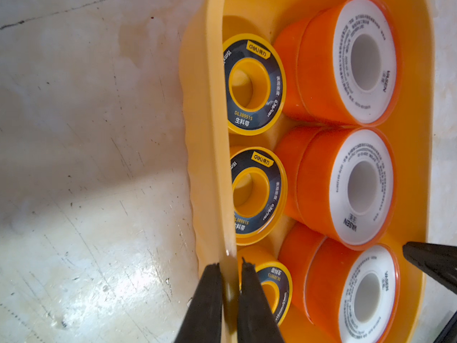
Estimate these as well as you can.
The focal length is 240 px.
(1) Coming at the orange-rimmed sealing tape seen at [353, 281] from the same side as the yellow tape spool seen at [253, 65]: is that the left or right in the camera image?
Solution: left
(2) In the camera's view, would moving the gripper a little to the left bring it sideways nearer to the orange-rimmed sealing tape?
Solution: no
